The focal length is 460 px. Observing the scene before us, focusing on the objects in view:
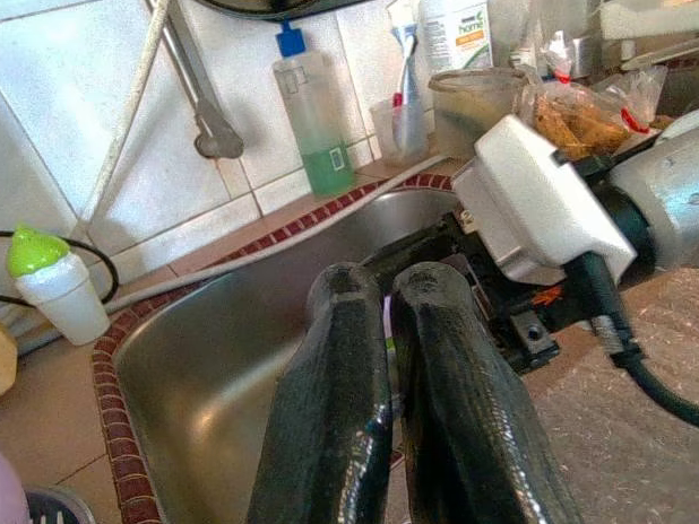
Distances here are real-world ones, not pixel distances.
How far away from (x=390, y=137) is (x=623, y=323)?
1.643 feet

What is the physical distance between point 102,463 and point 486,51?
627 mm

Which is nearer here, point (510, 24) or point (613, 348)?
point (613, 348)

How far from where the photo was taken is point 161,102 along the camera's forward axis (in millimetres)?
498

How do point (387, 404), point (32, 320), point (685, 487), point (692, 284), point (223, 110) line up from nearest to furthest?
1. point (387, 404)
2. point (685, 487)
3. point (692, 284)
4. point (32, 320)
5. point (223, 110)

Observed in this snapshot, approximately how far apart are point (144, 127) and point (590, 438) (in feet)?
1.626

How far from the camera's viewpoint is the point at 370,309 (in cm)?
7.7

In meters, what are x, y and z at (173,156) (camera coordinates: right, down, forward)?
(-0.200, -0.120, 0.518)

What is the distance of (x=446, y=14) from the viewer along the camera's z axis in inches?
22.47

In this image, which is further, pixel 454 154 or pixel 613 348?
pixel 454 154

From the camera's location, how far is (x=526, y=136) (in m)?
0.139

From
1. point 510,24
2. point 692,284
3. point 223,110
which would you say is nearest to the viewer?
point 692,284

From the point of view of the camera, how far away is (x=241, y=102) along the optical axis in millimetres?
550

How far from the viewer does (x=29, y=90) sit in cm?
43.7

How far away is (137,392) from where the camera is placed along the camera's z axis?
15.53 inches

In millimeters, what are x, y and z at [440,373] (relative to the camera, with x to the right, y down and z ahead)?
(13, 16, 64)

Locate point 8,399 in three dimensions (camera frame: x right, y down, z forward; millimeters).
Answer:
(-278, 112, 370)

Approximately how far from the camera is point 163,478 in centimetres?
30.1

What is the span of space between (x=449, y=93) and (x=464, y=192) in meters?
0.420

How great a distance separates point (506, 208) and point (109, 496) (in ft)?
0.873

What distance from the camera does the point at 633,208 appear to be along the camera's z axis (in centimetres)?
15.9

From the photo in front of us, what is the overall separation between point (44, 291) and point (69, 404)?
0.336 ft

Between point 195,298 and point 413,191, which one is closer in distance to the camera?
point 195,298
